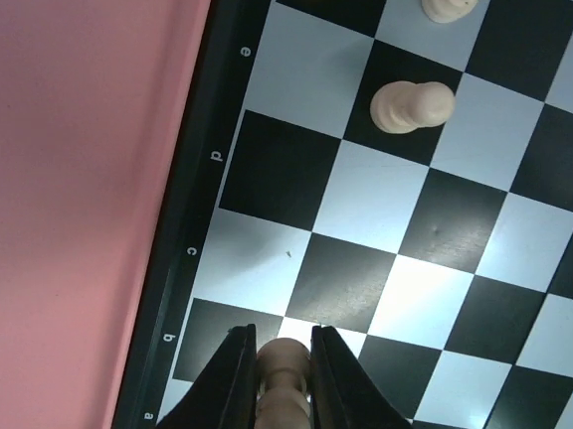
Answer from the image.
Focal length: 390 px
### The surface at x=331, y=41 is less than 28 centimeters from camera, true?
yes

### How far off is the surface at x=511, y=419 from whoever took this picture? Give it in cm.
16.0 centimeters

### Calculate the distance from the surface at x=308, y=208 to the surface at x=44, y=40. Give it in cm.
9.7 centimeters

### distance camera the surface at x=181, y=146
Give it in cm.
11.7 centimeters

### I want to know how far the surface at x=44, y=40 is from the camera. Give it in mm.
116 millimeters

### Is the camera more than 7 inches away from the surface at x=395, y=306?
no

